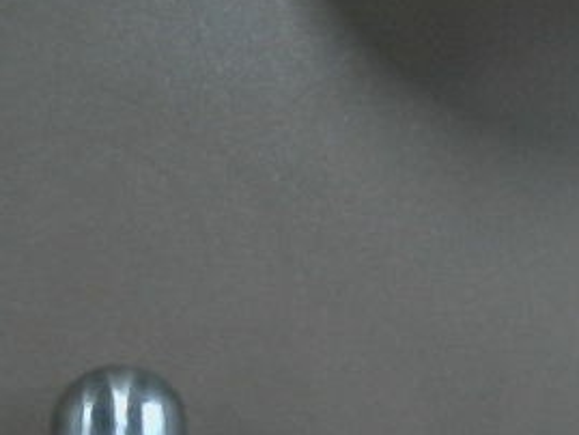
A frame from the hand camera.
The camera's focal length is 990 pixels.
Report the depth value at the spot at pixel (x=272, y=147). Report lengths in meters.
Estimated at 0.205m.
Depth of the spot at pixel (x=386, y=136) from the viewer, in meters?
Roughly 0.208m.
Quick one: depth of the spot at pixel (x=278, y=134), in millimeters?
Depth: 205mm.
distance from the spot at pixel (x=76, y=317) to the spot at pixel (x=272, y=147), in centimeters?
5.2cm
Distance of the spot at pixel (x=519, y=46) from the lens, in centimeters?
The depth is 21.4cm.
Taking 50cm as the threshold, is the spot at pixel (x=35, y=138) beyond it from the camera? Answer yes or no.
no
